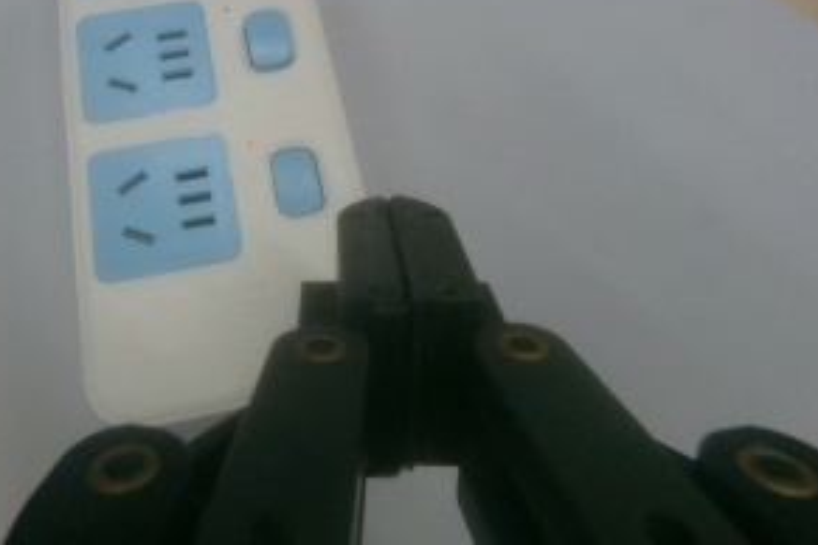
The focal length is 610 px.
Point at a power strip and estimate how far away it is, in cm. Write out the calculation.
Pixel: (167, 125)
Endpoints: (67, 151), (348, 132)
Span in the image = √((348 − 67)² + (151 − 132)²) = 282 px
True span ≈ 7.0 cm
Depth = focal length × true span ÷ span in the image = 610 × 7.0 ÷ 282 = 15.1 cm
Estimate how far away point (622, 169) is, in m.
0.189
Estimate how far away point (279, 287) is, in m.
0.141
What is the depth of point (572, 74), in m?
0.201
